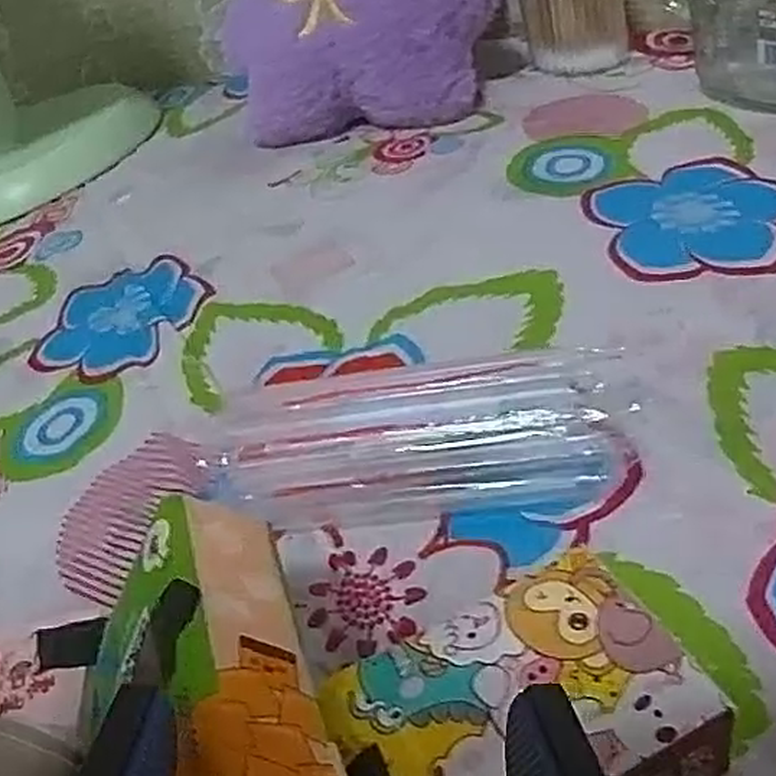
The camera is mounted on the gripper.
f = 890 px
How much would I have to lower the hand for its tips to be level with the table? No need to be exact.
The drop is 45 mm.
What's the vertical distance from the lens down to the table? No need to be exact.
The camera is at 157 mm.
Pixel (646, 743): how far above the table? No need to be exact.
Its height is 24 mm.
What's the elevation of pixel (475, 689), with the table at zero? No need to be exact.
It's 25 mm up.
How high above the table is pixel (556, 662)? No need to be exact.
It's 24 mm up.
